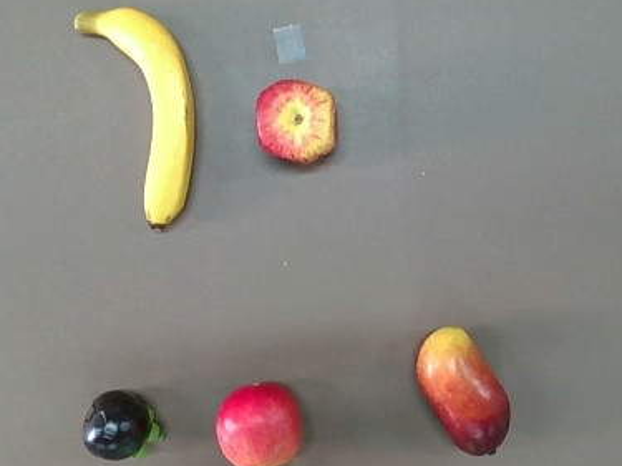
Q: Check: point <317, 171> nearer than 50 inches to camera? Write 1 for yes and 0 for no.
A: 1
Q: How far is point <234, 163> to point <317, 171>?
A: 2.9 inches
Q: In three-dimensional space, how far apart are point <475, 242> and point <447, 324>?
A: 3.1 inches
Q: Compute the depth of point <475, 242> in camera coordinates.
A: 23.0 inches
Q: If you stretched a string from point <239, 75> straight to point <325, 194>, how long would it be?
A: 5.0 inches
